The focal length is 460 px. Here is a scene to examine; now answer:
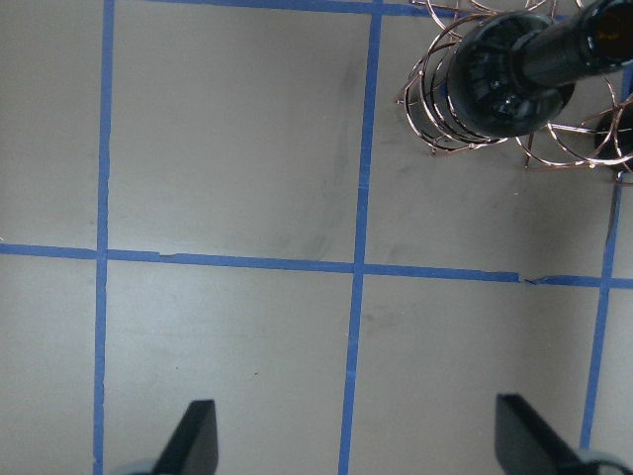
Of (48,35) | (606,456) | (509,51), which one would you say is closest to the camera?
(509,51)

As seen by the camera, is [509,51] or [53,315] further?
[53,315]

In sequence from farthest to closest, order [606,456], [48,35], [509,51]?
[606,456]
[48,35]
[509,51]

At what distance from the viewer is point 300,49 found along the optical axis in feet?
1.36

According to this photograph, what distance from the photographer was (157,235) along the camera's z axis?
0.43 metres

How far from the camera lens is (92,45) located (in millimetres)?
416

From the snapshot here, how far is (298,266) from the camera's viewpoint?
0.43 metres

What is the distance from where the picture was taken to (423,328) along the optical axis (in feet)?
1.45

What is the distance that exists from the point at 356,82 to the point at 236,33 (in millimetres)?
117

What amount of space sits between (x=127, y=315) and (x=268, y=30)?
299 mm

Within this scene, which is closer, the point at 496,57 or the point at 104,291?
the point at 496,57

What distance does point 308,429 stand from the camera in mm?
451

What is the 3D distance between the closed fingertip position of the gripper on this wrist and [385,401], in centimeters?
31.1

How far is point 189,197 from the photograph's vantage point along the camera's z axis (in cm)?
42.9

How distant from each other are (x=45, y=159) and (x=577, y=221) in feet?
1.65

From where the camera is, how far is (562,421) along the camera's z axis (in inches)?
17.74

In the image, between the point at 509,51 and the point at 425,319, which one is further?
the point at 425,319

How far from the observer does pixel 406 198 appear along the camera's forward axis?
0.43 m

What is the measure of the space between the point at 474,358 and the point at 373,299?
115 millimetres

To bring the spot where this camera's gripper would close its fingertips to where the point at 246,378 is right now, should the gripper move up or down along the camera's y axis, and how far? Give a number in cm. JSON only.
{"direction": "down", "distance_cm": 8.0}

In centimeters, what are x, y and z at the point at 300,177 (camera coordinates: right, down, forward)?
(-2.1, -5.3, 42.7)

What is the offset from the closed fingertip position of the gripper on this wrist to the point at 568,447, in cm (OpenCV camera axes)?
(5.0, -0.7, -4.7)

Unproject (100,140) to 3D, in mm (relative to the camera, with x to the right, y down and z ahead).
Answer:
(-206, -88, 424)

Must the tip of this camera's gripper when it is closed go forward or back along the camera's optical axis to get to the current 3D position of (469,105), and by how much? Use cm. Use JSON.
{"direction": "forward", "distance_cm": 10.6}

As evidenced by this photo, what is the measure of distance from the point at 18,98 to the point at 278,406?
38.0cm

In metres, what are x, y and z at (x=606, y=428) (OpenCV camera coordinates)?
(0.283, 0.194, 0.451)

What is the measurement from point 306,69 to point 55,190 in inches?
10.22
